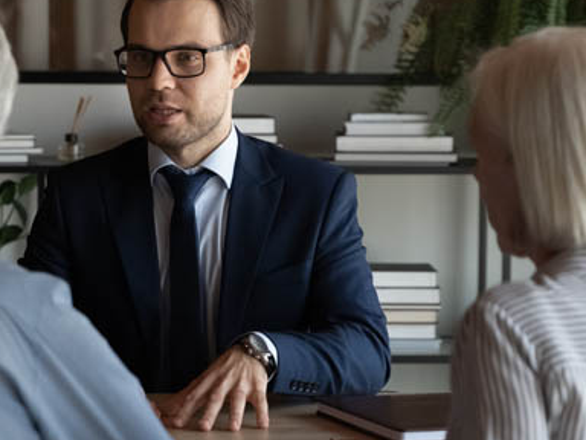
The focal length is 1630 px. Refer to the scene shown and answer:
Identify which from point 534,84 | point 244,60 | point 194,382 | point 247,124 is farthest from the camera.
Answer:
point 247,124

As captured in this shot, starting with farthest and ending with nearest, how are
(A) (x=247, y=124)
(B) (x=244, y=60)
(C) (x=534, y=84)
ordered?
(A) (x=247, y=124) > (B) (x=244, y=60) > (C) (x=534, y=84)

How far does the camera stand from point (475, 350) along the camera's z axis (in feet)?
4.92

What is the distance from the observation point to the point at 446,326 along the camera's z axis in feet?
15.8

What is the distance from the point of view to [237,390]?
228 cm

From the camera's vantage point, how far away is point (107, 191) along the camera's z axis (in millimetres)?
2729

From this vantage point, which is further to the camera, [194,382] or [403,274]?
[403,274]

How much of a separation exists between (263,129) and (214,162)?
1.78m

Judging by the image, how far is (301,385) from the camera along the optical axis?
96.6 inches

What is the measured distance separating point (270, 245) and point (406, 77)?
6.61ft

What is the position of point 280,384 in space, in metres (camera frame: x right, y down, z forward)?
(-0.02, 0.24, 2.40)

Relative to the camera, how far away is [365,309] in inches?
106

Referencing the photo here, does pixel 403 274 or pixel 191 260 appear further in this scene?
pixel 403 274

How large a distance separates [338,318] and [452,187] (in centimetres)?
223

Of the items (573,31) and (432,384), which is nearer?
(573,31)

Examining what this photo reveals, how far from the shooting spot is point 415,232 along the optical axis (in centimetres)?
485

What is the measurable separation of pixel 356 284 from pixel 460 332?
117cm

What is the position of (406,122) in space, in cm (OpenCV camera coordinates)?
(31, -27, 452)

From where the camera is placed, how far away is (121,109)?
4.74 meters

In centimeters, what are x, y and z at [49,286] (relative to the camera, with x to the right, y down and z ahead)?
(-23, 6, 154)

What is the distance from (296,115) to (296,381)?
2445 mm

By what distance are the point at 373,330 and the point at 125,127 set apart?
2224 mm

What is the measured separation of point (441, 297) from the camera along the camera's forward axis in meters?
4.88
